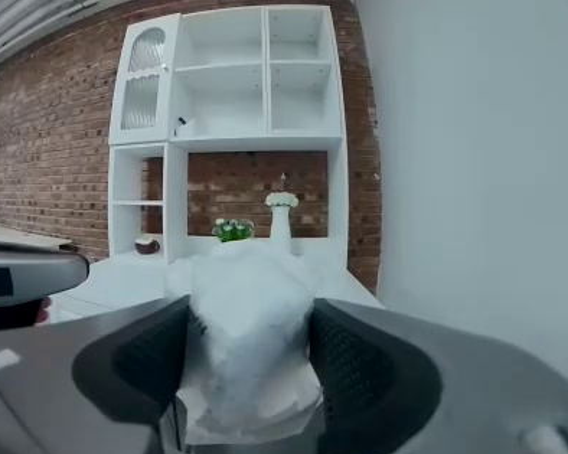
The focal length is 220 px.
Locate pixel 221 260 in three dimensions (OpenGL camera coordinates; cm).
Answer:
(-3.1, -1.7, -10.5)

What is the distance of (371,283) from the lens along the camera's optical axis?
3.920ft

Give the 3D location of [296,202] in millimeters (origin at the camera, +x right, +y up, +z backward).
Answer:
(52, 101, -903)

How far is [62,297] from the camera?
17.63 inches

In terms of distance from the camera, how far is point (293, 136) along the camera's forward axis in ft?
2.489

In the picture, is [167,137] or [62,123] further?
[62,123]

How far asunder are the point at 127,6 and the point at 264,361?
208.3 centimetres

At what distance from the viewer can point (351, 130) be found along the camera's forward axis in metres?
1.072

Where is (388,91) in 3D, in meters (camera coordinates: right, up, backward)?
(0.539, 0.648, -0.913)

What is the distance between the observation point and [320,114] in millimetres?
976

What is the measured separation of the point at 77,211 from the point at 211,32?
1.336 metres

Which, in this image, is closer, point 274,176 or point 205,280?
point 205,280

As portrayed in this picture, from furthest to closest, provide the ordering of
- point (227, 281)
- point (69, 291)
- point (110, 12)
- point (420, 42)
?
point (110, 12)
point (420, 42)
point (69, 291)
point (227, 281)

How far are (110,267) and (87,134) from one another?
0.952 m

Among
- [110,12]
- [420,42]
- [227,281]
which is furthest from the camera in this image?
[110,12]

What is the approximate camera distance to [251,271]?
97 millimetres

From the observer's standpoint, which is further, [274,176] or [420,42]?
[274,176]

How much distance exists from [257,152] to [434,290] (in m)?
0.984

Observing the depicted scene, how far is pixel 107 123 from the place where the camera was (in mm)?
958

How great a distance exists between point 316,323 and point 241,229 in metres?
0.850

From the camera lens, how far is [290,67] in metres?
0.743

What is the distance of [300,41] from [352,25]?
1.408ft

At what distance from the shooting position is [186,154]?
924 mm
